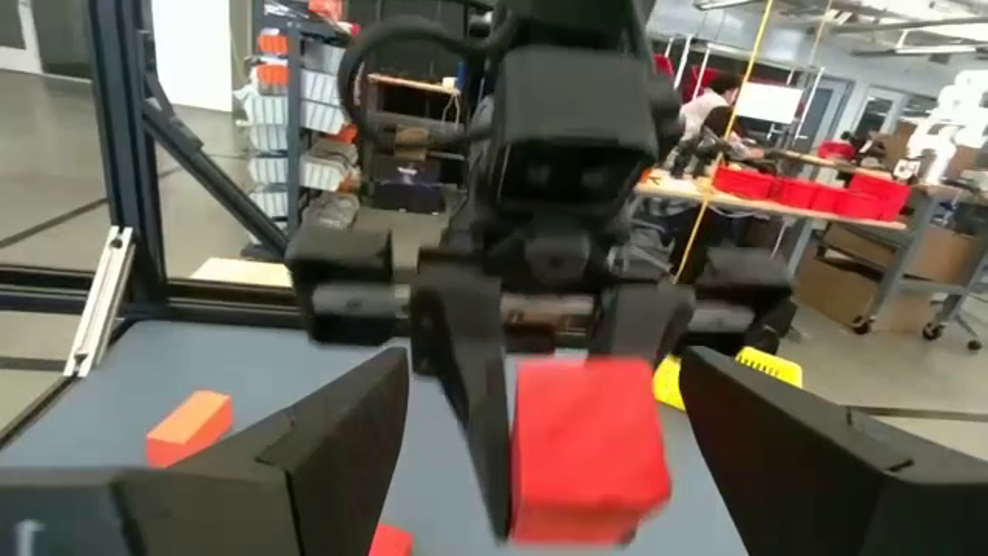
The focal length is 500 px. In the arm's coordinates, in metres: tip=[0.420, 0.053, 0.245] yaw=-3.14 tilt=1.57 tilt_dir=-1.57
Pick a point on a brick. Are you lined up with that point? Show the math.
Brick: pixel (588, 445)
Spot straight below the gripper: (544, 365)
Error right in the picture: about 0.010 m
Error up in the picture: about -0.014 m
Picture right, in the arm's axes = (cos(yaw), sin(yaw)) = (cos(-3.14), sin(-3.14)) = (-1.000, -0.002)
Picture up, in the arm's axes = (-sin(yaw), cos(yaw)) = (0.002, -1.000)
Move = error right * picture right + error up * picture up = 0.010 * (-1.000, -0.002) + (-0.014) * (0.002, -1.000) = (-0.010, 0.014) m
Target = tip + move = (0.420, 0.053) + (-0.010, 0.014) = (0.410, 0.067) m
Length of the move = sqrt((-0.010)^2 + 0.014^2) = 0.017 m
Lined up (within 0.02 m)? 0.017 < 0.02, so yes
